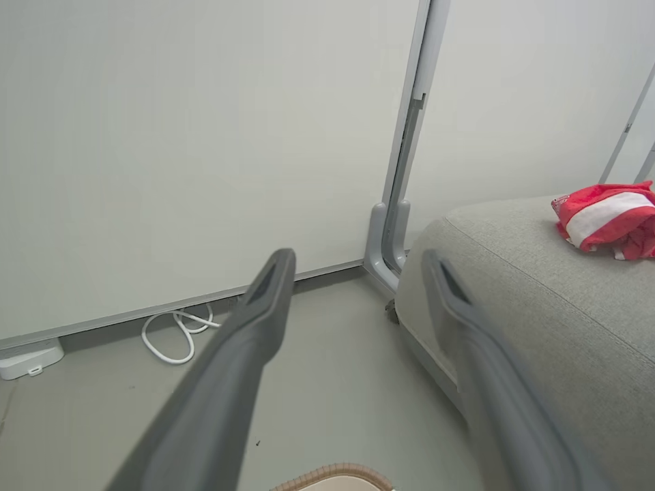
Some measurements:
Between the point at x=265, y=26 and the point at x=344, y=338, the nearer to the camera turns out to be the point at x=265, y=26.
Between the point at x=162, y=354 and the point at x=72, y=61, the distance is 505 mm.
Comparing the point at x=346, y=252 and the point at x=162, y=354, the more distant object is the point at x=346, y=252.
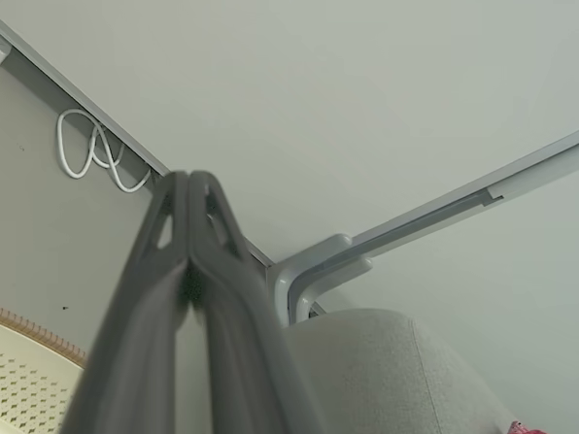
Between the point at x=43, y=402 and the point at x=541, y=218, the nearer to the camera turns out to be the point at x=43, y=402.
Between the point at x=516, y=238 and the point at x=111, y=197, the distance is 744 mm.
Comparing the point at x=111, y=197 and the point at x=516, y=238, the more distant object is the point at x=516, y=238.
